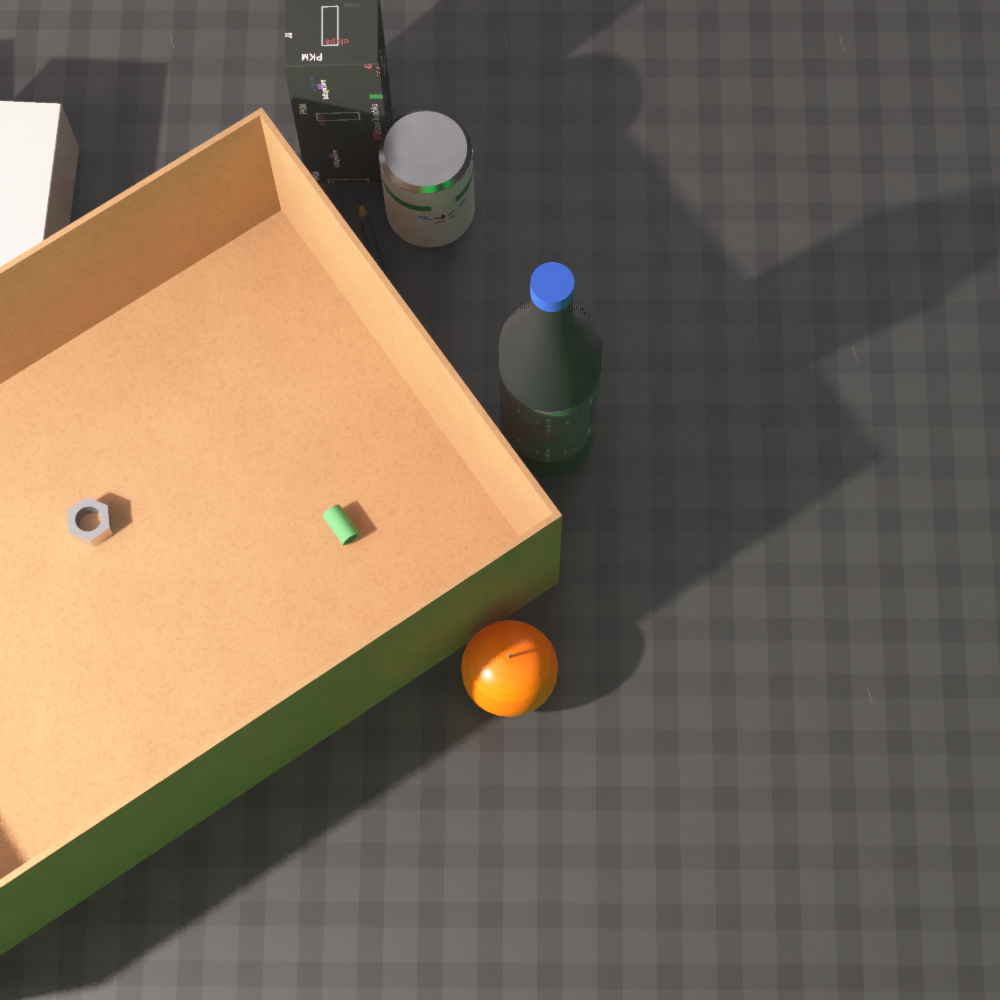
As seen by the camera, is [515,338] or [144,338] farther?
[144,338]

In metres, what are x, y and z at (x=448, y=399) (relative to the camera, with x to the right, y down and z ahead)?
(-0.039, -0.077, 1.786)

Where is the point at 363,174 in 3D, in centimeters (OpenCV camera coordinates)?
(-11.3, -27.0, 194.6)

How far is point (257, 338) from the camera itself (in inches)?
75.35

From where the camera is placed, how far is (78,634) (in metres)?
1.836

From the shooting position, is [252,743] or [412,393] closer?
[252,743]

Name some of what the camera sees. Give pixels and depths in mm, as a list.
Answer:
- can [427, 177]: 1840 mm
- cap [341, 524]: 1846 mm

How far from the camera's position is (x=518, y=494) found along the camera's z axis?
5.773 ft

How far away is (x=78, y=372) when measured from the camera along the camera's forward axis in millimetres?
1906

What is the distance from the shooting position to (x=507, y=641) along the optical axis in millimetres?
1765

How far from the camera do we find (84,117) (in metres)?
1.983

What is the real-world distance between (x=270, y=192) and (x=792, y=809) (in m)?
0.649

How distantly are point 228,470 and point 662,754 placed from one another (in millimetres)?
414

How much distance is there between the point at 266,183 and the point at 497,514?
0.327 m

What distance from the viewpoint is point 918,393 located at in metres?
1.896

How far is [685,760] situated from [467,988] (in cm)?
24.0

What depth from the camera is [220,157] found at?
181.0 centimetres

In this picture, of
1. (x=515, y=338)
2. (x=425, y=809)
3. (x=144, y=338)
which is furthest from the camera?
(x=144, y=338)
